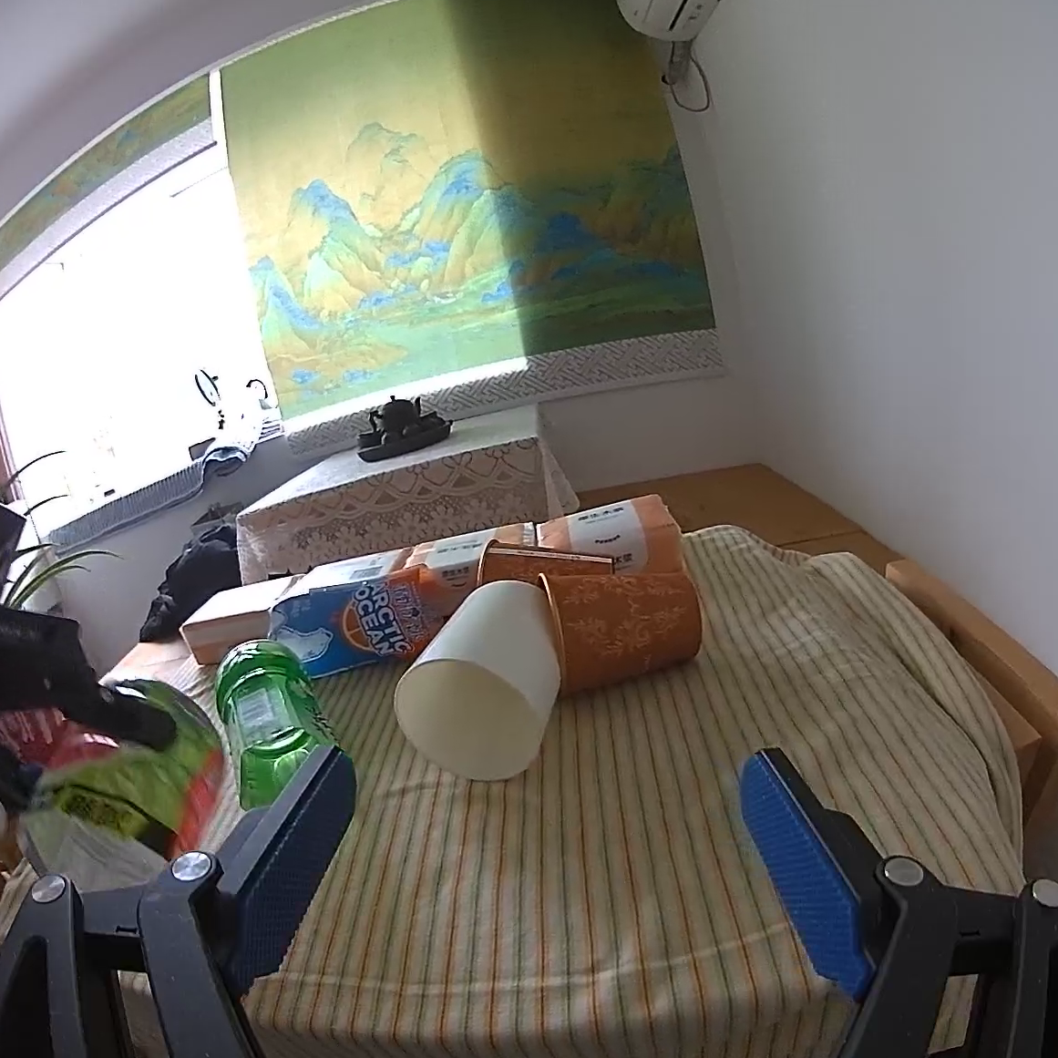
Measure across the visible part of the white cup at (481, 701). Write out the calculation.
Physical span ≈ 10.2 cm
Opposite edges: (431, 762), (555, 612)
Span in pixels = √((555 - 431)² + (762 - 612)²) = 195 px
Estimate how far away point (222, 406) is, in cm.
223.3
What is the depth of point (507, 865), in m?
0.223
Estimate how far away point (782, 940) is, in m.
0.159
